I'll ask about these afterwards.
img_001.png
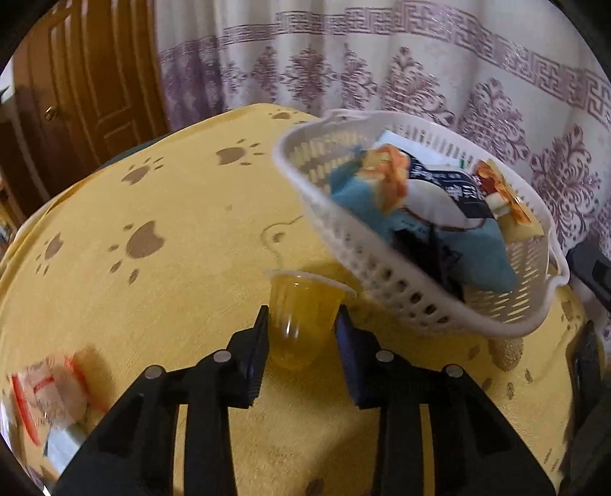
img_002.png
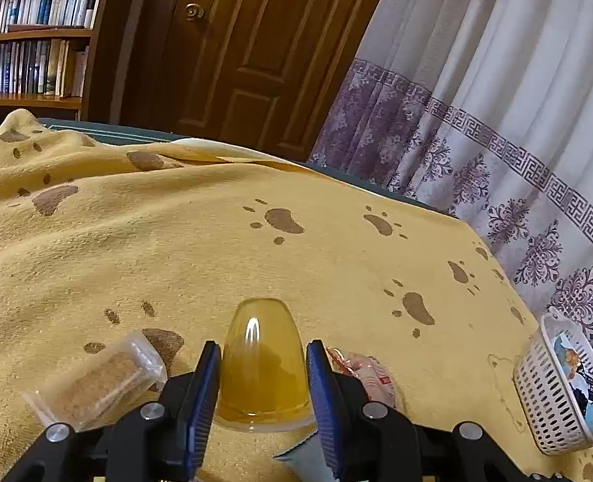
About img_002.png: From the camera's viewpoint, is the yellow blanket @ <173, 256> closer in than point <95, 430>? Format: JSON {"estimate": false}
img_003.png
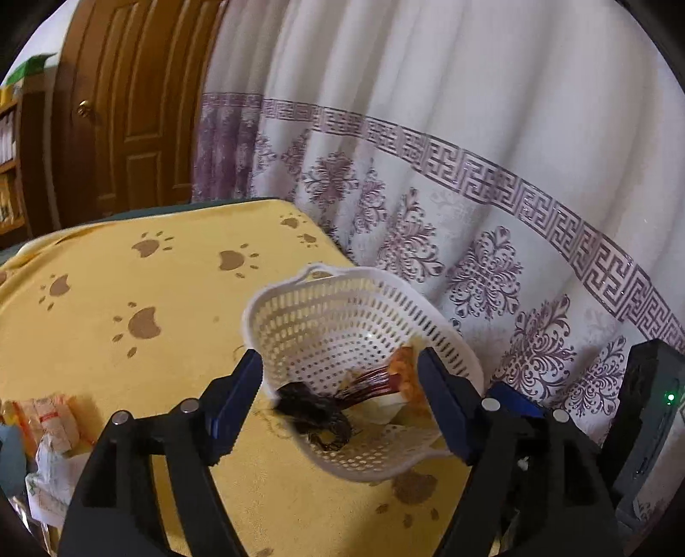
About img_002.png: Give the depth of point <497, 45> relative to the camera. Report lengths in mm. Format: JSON {"estimate_mm": 521}
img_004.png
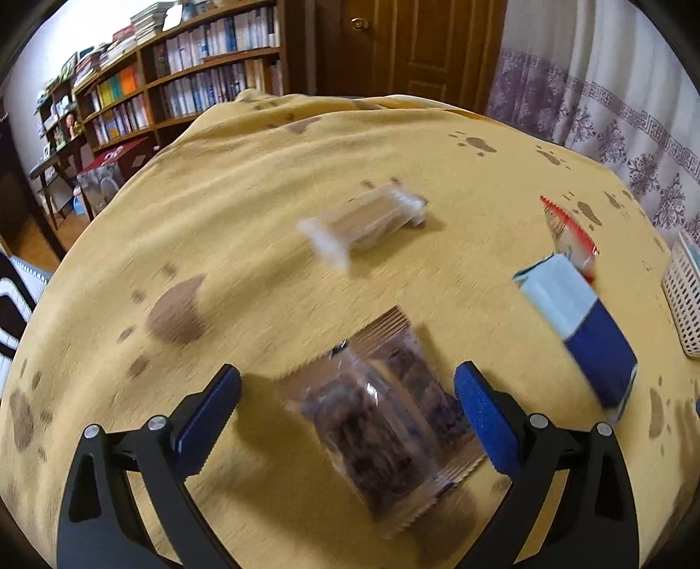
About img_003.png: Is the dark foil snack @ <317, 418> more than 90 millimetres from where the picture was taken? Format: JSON {"estimate": true}
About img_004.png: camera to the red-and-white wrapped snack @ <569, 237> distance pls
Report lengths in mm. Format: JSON {"estimate_mm": 131}
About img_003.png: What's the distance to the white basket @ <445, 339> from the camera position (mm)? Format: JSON {"estimate_mm": 221}
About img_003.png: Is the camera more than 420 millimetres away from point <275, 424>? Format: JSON {"estimate": false}
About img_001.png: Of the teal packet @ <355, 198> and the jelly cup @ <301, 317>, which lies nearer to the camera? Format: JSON {"estimate": "teal packet"}
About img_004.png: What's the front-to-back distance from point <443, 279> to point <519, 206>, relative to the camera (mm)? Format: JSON {"estimate_mm": 51}
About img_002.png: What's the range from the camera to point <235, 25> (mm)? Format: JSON {"estimate_mm": 983}
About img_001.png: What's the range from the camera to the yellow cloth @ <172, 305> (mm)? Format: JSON {"estimate_mm": 131}
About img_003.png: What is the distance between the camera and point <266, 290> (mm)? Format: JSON {"estimate_mm": 194}
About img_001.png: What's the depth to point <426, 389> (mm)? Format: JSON {"estimate_mm": 61}
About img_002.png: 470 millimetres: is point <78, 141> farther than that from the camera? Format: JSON {"estimate": false}
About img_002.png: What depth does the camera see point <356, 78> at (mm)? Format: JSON {"estimate_mm": 935}
